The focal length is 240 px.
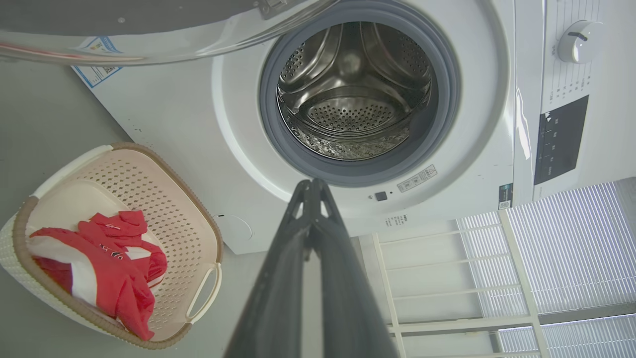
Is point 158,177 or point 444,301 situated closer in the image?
point 158,177

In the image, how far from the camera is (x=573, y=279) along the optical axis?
147.7 centimetres

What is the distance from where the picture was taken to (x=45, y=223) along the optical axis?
1.195 ft

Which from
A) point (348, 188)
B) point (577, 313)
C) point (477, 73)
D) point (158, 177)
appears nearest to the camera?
point (477, 73)

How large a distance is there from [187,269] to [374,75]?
2.353ft

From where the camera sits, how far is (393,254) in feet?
6.458

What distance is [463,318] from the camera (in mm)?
1647

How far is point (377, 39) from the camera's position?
0.672m

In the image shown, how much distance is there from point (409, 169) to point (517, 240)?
173.4cm

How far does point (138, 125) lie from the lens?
49.3cm

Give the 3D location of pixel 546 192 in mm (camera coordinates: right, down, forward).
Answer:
(463, 37, 473)

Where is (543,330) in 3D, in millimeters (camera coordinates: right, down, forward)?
(1487, 1025, 1497)

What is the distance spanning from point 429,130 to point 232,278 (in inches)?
26.55

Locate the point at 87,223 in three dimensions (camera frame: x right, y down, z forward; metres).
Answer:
(-0.383, 0.083, 0.398)

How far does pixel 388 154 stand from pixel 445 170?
0.114 m

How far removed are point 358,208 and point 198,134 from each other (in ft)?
1.238

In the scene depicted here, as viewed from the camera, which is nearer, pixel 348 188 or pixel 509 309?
pixel 348 188

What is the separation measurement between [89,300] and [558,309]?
91.33 inches

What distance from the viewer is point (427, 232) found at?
1868 mm

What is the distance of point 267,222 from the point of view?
614 mm

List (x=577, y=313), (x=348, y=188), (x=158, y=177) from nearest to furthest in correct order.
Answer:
(x=158, y=177) → (x=348, y=188) → (x=577, y=313)

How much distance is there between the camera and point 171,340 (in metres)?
0.364

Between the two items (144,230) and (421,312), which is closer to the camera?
(144,230)
